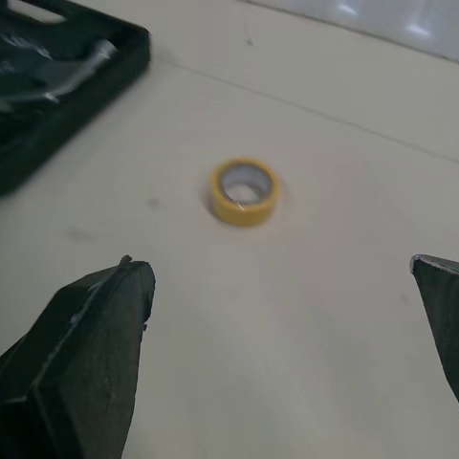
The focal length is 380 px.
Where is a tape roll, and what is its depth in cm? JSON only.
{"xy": [245, 186], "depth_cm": 26.3}
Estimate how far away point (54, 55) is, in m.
0.30
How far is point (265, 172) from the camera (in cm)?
25.8
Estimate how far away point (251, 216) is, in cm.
24.0
